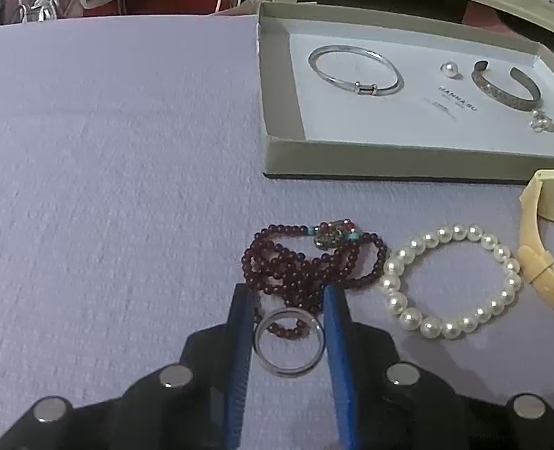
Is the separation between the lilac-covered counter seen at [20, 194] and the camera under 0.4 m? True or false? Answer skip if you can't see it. True
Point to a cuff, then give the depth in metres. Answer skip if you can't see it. [506, 85], 0.323 m
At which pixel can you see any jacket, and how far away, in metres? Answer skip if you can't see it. skip
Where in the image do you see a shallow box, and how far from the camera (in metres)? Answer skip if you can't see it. [278, 92], 0.272 m
